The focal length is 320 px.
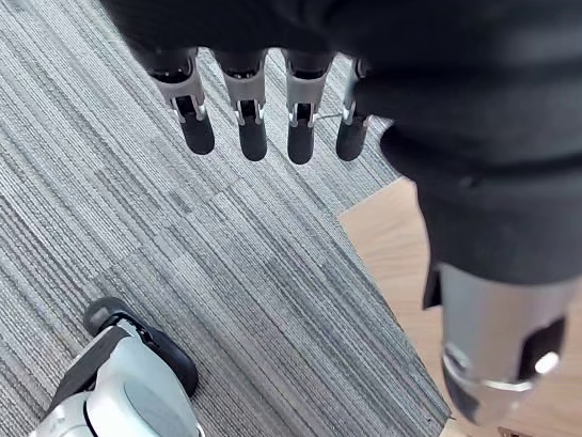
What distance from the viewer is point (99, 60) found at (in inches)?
21.92

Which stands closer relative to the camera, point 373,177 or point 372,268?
point 372,268

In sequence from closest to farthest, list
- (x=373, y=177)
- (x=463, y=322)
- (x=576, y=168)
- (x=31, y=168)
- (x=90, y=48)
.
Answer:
(x=576, y=168) < (x=463, y=322) < (x=31, y=168) < (x=90, y=48) < (x=373, y=177)

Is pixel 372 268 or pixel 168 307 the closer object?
pixel 168 307

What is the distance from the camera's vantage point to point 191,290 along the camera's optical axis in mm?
509

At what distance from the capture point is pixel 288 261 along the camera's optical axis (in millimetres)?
577

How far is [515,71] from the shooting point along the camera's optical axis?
0.04m

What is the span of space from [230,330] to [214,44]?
0.50 m

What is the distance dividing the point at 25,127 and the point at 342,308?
58.5cm

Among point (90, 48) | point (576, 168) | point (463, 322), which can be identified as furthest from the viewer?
point (90, 48)

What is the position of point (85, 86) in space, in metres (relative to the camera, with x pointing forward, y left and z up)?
(0.536, 0.339, 0.220)

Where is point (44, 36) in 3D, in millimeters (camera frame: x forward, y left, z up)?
(535, 409, 302)

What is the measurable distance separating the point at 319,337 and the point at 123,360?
1.170 feet

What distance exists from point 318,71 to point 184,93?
0.178 feet

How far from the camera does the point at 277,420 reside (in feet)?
1.64

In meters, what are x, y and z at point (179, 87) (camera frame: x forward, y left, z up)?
(0.122, 0.042, 0.050)

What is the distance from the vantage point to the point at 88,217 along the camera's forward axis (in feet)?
1.60

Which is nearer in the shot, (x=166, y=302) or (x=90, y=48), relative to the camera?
(x=166, y=302)

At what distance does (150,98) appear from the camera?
57.0cm

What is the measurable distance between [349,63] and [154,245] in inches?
23.69

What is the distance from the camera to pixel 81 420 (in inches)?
7.56

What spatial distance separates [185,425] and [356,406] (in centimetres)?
39.4

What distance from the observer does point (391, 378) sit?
0.58m
